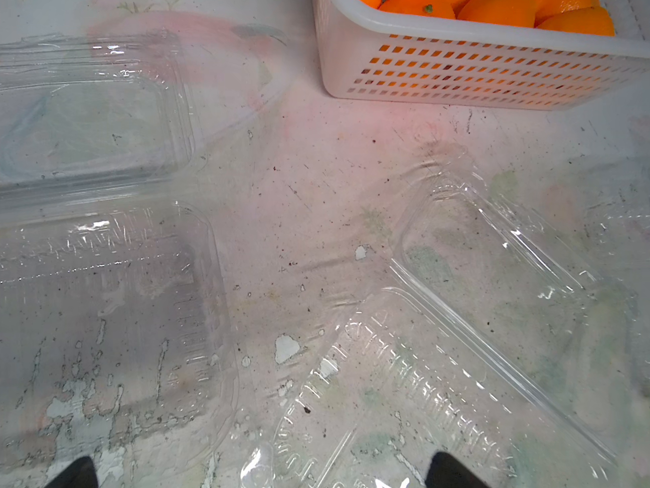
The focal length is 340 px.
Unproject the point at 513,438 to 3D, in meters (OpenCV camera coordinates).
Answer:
(0.146, 0.147, 0.294)

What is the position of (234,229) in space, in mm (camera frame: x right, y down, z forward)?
(-75, -10, 265)

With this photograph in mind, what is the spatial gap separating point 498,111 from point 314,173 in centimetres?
21.7

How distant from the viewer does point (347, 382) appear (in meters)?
0.260

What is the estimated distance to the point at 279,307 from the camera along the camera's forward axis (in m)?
0.259

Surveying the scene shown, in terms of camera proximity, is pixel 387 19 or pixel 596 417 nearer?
pixel 387 19

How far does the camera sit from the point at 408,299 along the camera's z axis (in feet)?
0.979

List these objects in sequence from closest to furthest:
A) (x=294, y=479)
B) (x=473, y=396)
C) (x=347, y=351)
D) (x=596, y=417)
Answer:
1. (x=294, y=479)
2. (x=347, y=351)
3. (x=473, y=396)
4. (x=596, y=417)

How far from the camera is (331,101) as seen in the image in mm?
332

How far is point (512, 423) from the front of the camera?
11.73 inches

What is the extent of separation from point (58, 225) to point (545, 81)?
414mm

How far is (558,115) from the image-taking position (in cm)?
42.3

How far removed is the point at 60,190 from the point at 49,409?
14.7 cm

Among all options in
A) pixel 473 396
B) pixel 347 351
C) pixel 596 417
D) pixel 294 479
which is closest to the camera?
pixel 294 479

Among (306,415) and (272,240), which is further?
(272,240)

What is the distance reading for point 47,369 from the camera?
192 millimetres

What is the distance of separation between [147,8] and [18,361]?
0.299 m

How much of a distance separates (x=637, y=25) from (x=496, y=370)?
1.047 ft

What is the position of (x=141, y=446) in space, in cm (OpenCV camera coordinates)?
(-12.2, 12.7, 20.0)

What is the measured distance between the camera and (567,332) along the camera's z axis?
0.343m

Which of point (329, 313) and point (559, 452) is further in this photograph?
point (559, 452)

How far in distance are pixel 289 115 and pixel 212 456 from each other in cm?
26.7

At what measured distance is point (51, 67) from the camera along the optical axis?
25.2 cm
